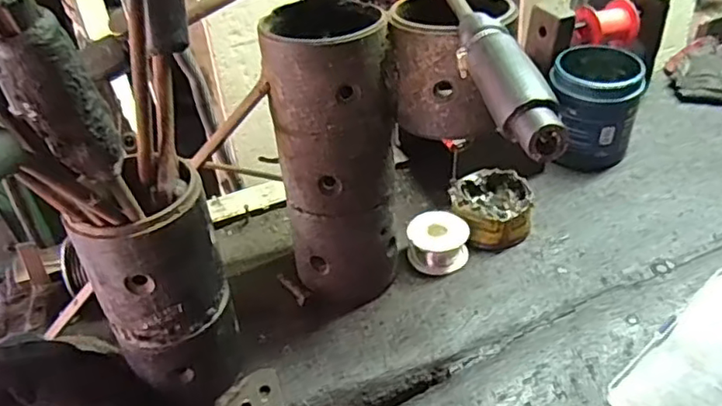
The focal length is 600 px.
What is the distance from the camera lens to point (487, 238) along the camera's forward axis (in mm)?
544

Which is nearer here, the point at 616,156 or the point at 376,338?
the point at 376,338

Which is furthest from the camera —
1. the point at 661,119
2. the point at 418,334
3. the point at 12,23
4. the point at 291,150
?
the point at 661,119

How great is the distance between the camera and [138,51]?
0.990 feet

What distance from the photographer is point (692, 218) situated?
57.0cm

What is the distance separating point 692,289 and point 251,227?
1.313ft

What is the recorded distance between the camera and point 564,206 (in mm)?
600

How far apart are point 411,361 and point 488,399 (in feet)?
0.21

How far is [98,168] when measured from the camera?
0.925 feet

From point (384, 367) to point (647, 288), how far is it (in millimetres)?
233

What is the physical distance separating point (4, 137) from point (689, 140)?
0.68m

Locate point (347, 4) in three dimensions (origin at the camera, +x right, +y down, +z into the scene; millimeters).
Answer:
(-10, -148, 444)

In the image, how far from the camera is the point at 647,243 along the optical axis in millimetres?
548

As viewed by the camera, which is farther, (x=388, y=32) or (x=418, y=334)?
(x=418, y=334)

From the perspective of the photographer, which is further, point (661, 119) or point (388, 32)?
point (661, 119)

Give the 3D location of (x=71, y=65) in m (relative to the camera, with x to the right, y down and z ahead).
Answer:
(-0.119, -0.057, 0.246)

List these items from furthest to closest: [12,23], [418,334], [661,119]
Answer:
[661,119] > [418,334] > [12,23]

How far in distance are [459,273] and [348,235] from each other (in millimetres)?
120

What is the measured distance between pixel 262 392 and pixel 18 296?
0.26 meters

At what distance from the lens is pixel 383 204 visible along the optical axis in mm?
475

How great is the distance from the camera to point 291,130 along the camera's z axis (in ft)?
1.39

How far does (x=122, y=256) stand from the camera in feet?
1.11

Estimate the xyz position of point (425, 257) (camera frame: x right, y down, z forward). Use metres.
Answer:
(0.058, 0.049, 0.544)
